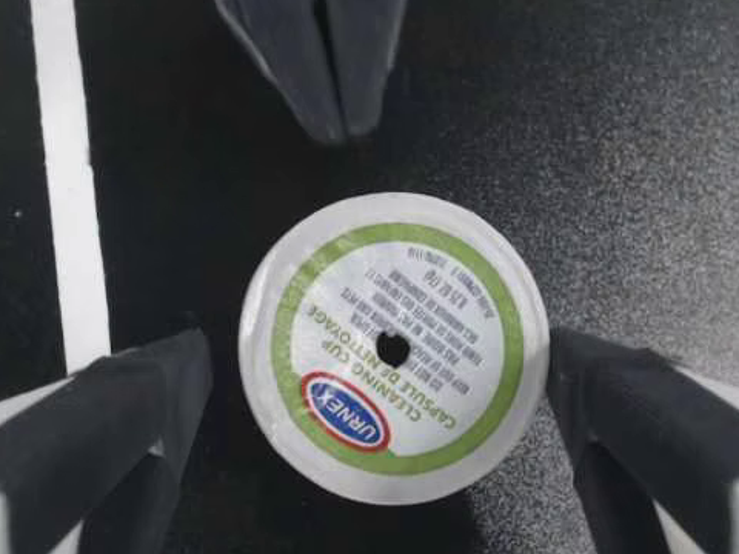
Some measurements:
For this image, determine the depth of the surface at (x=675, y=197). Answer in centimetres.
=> 19 cm
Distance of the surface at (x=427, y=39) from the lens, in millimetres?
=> 192 mm
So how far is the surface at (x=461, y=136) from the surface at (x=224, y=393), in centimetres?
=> 7 cm
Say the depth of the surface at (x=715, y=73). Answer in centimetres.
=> 19 cm
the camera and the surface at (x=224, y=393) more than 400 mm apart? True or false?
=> false
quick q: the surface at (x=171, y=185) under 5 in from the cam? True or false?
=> false
